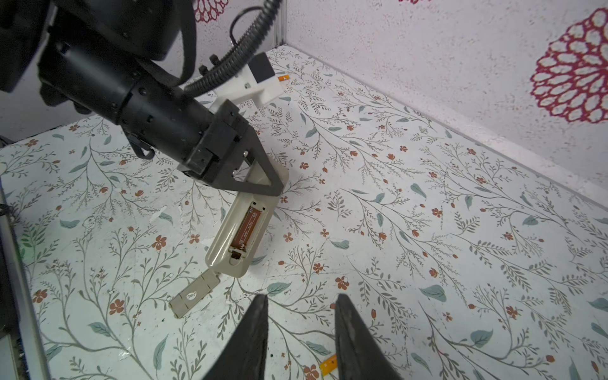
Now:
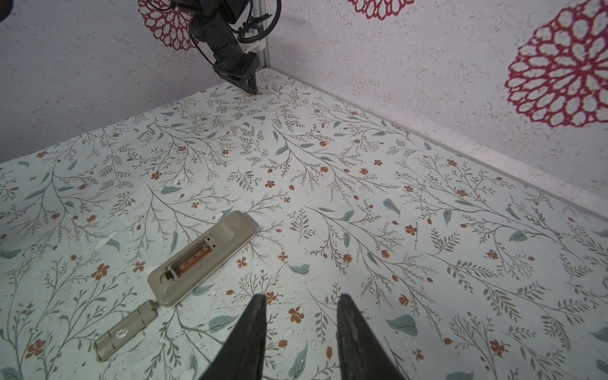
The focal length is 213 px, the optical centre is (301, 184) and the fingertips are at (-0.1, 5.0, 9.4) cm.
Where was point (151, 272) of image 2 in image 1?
[206, 244]
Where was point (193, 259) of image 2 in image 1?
[244, 233]
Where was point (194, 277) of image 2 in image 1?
[247, 249]
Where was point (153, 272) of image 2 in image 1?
[208, 244]
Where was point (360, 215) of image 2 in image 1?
[390, 198]
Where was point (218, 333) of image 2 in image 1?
[276, 296]
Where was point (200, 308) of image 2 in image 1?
[257, 275]
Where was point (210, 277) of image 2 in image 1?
[261, 249]
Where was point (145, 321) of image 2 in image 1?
[210, 286]
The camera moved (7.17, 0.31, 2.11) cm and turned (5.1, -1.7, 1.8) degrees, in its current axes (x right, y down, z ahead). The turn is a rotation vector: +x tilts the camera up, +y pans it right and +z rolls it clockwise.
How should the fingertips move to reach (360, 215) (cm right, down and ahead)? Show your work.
Same point in image 1: (390, 198)
Lens distortion: small
With the camera's turn undone = (390, 198) rotated by (-5.1, 1.7, -1.8) degrees = (399, 215)
Disparity in x = 399 - 360 = 39 px
Pixels from centre = 399 - 301 = 98 px
Depth = (focal length * move right - pixels from centre * move ahead) / disparity = (213 * 7.17 - 98 * 2.11) / 39 = (1527.21 - 206.78) / 39 = 1320.43 / 39 = 33.9 cm
Right of the camera ~ 9.4 cm
Down from the camera ~ 4.6 cm
Offset = (right, down, depth) - fingertips = (9.4, 4.6, 33.9) - (-0.1, 5.0, 9.4) = (9.5, -0.4, 24.5) cm
If I closed now, would that point be between the fingertips? no
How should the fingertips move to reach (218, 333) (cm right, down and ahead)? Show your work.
Same point in image 1: (276, 296)
Lens distortion: small
With the camera's turn undone = (276, 296) rotated by (-5.1, 1.7, -1.8) degrees = (285, 322)
Disparity in x = 285 - 218 = 67 px
Pixels from centre = 285 - 301 = -16 px
Depth = (focal length * move right - pixels from centre * move ahead) / disparity = (213 * 7.17 - (-16) * 2.11) / 67 = (1527.21 - (-33.76)) / 67 = 1560.97 / 67 = 23.3 cm
Right of the camera ~ -9.0 cm
Down from the camera ~ 15.3 cm
Offset = (right, down, depth) - fingertips = (-9.0, 15.3, 23.3) - (-0.1, 5.0, 9.4) = (-8.9, 10.3, 13.9) cm
If I closed now, would that point be between the fingertips? no
